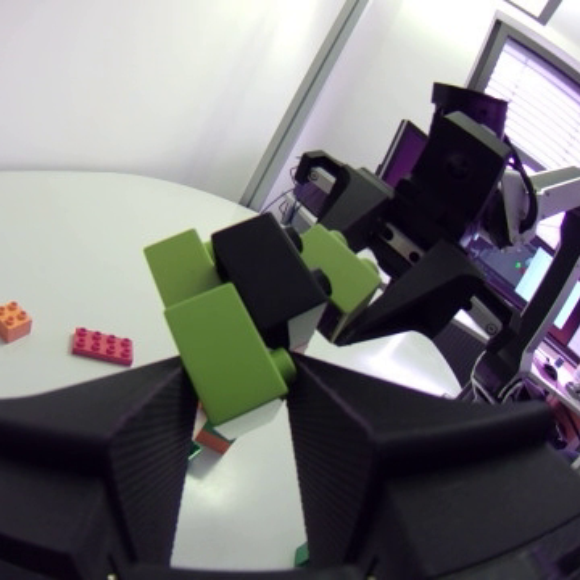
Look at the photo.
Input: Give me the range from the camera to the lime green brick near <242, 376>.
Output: 8.4 centimetres
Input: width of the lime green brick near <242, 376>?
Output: 2.0 centimetres
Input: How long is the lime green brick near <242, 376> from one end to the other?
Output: 3.1 centimetres
